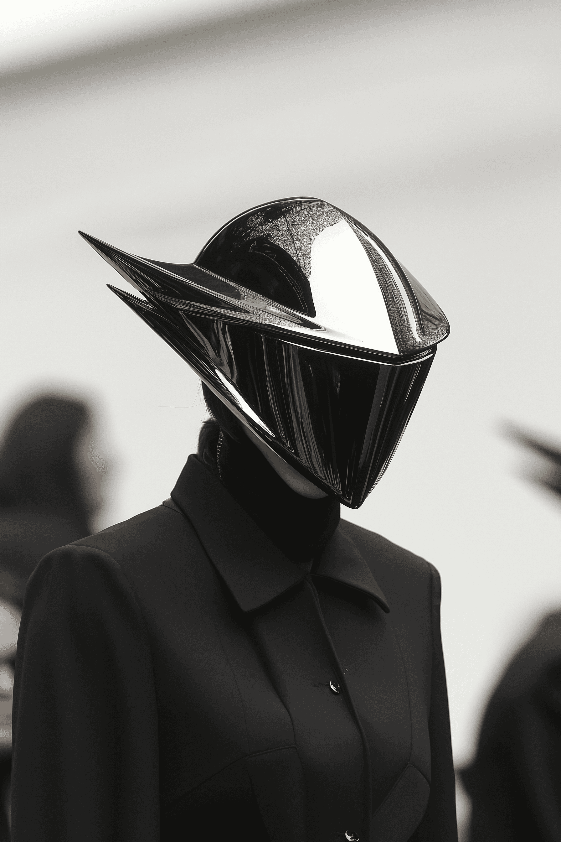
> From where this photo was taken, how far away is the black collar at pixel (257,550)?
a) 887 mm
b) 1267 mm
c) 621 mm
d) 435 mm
b
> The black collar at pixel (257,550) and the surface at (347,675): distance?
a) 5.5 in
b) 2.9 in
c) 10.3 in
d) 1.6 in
a
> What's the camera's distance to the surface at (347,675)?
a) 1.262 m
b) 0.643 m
a
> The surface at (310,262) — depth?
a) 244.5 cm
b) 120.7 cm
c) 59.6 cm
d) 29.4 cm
b
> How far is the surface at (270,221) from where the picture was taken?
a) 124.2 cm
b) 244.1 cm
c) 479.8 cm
a
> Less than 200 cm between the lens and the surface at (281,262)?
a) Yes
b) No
a
